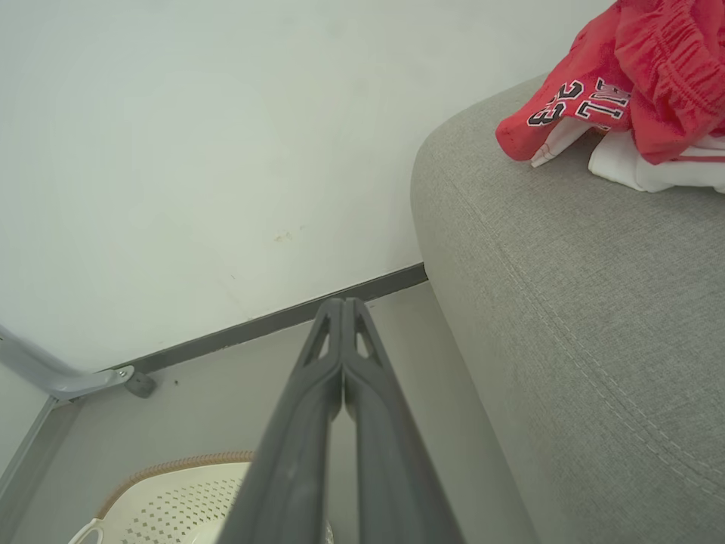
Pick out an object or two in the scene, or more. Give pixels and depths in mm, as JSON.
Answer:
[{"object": "clothing", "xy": [667, 99], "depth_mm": 175}, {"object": "seat", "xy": [630, 340], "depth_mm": 196}]

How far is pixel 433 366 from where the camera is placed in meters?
0.602

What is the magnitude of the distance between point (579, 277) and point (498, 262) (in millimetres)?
66

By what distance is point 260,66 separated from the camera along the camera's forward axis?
0.503 m

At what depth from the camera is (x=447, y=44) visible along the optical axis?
1.657 feet

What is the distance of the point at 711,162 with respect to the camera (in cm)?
20.2

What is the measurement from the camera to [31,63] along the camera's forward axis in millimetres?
471

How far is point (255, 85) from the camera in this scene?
0.516m

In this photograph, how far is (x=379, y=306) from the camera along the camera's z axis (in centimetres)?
74.0

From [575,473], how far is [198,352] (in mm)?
778

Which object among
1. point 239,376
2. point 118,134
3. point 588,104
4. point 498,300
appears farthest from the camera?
point 239,376

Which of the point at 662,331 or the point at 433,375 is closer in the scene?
the point at 662,331

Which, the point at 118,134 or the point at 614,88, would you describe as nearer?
the point at 614,88

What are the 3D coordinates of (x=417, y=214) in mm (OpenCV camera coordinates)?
(76, -80, 520)

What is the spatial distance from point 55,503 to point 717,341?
0.980 m

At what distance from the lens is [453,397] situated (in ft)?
1.806

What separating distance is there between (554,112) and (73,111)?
0.602 metres

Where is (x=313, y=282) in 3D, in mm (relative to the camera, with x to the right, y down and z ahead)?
(-97, 21, 728)
